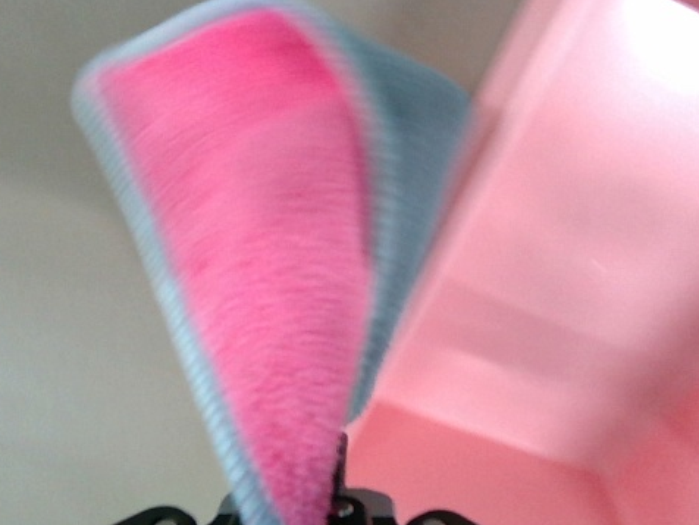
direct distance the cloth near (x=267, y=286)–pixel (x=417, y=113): 14.0 cm
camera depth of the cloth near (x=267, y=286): 14.6 cm
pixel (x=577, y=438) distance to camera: 41.2 cm
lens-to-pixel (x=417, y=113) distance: 25.4 cm
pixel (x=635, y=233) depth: 33.1 cm
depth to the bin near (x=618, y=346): 37.0 cm
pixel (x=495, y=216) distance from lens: 33.1 cm
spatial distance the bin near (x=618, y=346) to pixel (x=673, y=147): 13.4 cm
